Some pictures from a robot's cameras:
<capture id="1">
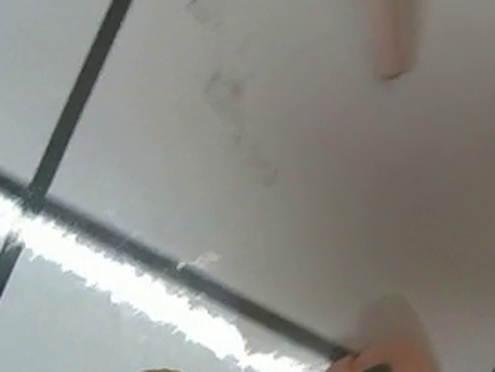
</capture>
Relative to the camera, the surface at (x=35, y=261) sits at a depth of 156 mm.
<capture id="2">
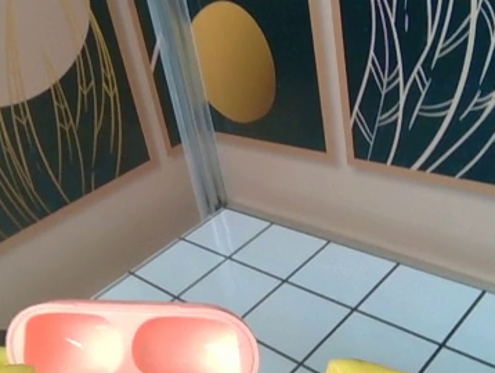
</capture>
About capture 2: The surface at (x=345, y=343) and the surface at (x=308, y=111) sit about 300 mm from each other.
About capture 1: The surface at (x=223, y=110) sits 143 mm from the camera.
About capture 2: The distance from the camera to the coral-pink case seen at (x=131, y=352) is 125 mm.
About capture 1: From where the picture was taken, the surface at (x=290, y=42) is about 138 mm away.
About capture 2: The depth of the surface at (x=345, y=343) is 598 mm.
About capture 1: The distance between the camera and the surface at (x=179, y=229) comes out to 148 mm.
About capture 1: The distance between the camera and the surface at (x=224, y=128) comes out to 143 mm.
